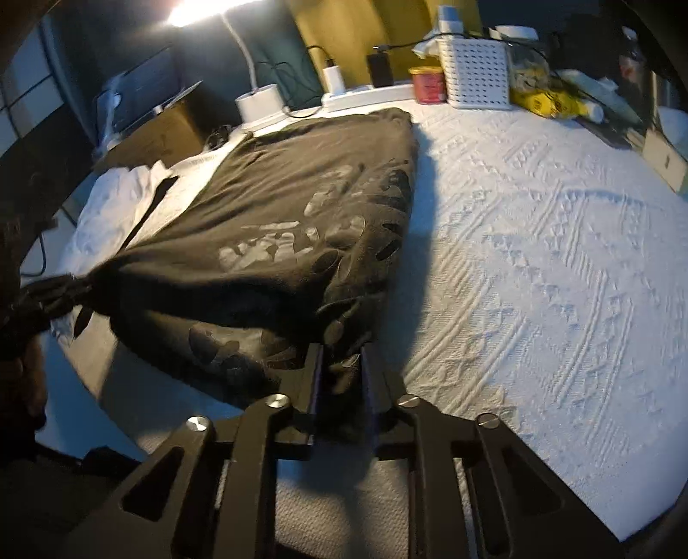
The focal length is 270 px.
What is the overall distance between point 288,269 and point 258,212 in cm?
8.3

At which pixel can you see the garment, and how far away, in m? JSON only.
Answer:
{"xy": [301, 207], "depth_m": 0.179}

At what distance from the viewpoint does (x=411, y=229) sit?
0.569ft

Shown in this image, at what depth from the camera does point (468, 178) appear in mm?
192

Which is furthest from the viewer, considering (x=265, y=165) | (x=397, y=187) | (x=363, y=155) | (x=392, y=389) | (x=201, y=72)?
(x=201, y=72)

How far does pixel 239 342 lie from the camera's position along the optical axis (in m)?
0.12

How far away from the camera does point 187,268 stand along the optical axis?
5.70 inches

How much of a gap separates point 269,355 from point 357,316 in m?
0.04

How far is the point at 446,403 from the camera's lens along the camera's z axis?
0.10 m

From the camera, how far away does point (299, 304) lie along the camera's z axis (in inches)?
4.88

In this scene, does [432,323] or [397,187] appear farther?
[397,187]

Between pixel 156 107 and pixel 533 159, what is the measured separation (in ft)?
1.96

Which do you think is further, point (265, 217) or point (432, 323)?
point (265, 217)

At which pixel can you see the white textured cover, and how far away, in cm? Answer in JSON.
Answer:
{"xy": [538, 258], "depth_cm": 13.0}

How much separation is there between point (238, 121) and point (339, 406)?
0.62m

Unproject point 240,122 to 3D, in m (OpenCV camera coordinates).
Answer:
(-0.230, -0.361, 0.502)

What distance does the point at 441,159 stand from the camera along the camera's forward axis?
0.22m

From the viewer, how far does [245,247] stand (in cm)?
15.5

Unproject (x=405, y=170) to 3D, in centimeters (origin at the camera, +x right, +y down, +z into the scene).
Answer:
(4.8, -8.1, 18.1)
